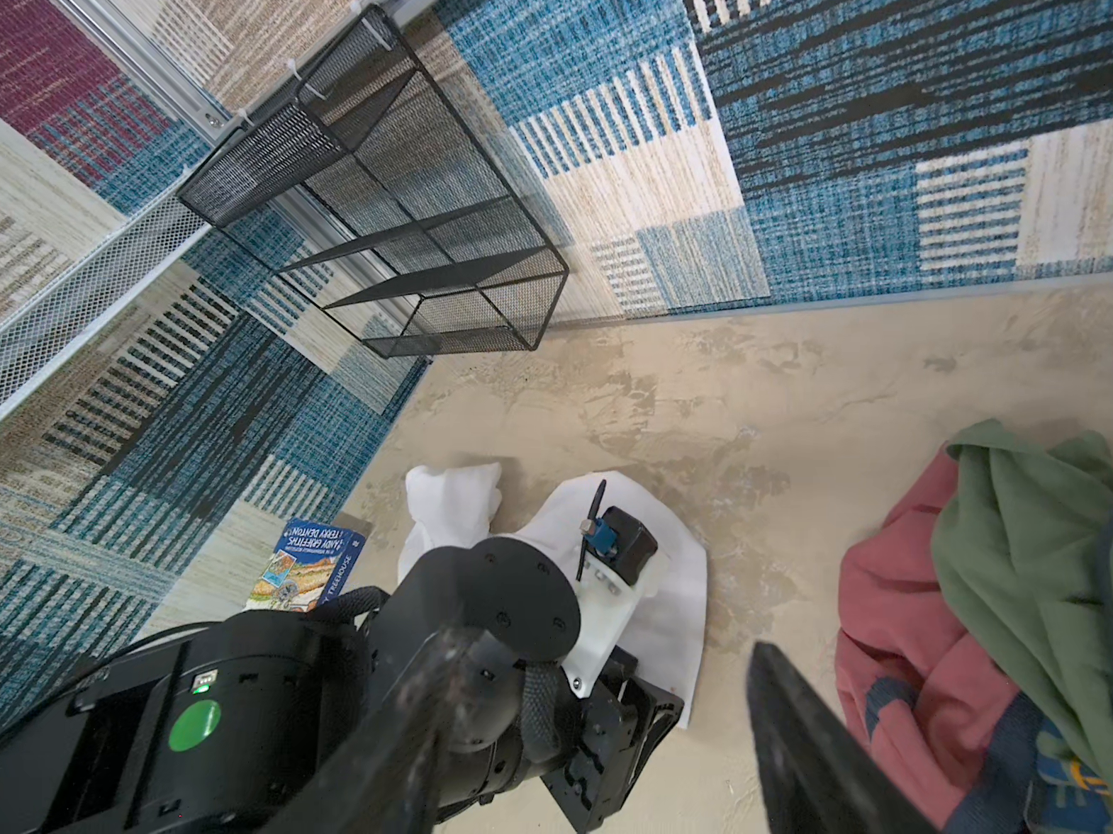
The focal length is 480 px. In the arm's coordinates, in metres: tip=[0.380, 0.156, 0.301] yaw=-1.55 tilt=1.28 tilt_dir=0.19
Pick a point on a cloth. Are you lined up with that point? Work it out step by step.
Cloth: at (1084, 566)
Where the gripper would land if it went straight down: (834, 815)
Gap right in the picture ≈ 0.144 m
Gap up in the picture ≈ 0.068 m
Picture right, in the arm's axes = (cos(yaw), sin(yaw)) = (cos(-1.55), sin(-1.55)) = (0.021, -1.000)
Picture up, in the arm's axes = (-sin(yaw), cos(yaw)) = (1.000, 0.021)
Move = gap right · picture right + gap up · picture up = 0.144 · (0.021, -1.000) + 0.068 · (1.000, 0.021) = (0.071, -0.143) m
New position = tip + move = (0.380, 0.156) + (0.071, -0.143) = (0.451, 0.013) m
Distance to move = √(0.071² + (-0.143)²) = 0.160 m
Lined up (within 0.02 m)? 0.160 ≥ 0.02, so no
